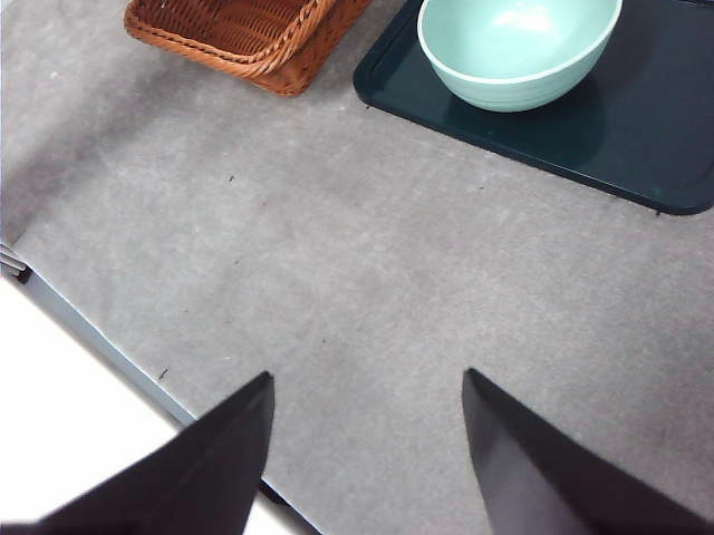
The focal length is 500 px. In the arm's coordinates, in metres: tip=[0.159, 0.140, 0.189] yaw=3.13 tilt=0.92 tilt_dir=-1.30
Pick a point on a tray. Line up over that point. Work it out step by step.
Tray: at (625, 135)
Where the gripper would land: (476, 468)
Error right in the picture: about 0.112 m
Error up in the picture: about 0.190 m
Picture right, in the arm's axes = (cos(yaw), sin(yaw)) = (cos(3.13), sin(3.13)) = (-1.000, 0.012)
Picture up, in the arm's axes = (-sin(yaw), cos(yaw)) = (-0.012, -1.000)
Move = error right * picture right + error up * picture up = 0.112 * (-1.000, 0.012) + 0.190 * (-0.012, -1.000) = (-0.114, -0.189) m
Target = tip + move = (0.159, 0.140) + (-0.114, -0.189) = (0.045, -0.049) m
Distance to move = sqrt((-0.114)^2 + (-0.189)^2) = 0.221 m
Already lined up (within 0.02 m)? 0.221 >= 0.02, so no
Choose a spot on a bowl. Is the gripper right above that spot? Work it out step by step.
Bowl: at (515, 47)
Where the gripper would land: (476, 468)
Error right in the picture: about 0.059 m
Error up in the picture: about 0.280 m
Picture right, in the arm's axes = (cos(yaw), sin(yaw)) = (cos(3.13), sin(3.13)) = (-1.000, 0.012)
Picture up, in the arm's axes = (-sin(yaw), cos(yaw)) = (-0.012, -1.000)
Move = error right * picture right + error up * picture up = 0.059 * (-1.000, 0.012) + 0.280 * (-0.012, -1.000) = (-0.062, -0.279) m
Target = tip + move = (0.159, 0.140) + (-0.062, -0.279) = (0.097, -0.139) m
Distance to move = sqrt((-0.062)^2 + (-0.279)^2) = 0.286 m
Lined up (within 0.02 m)? 0.286 >= 0.02, so no
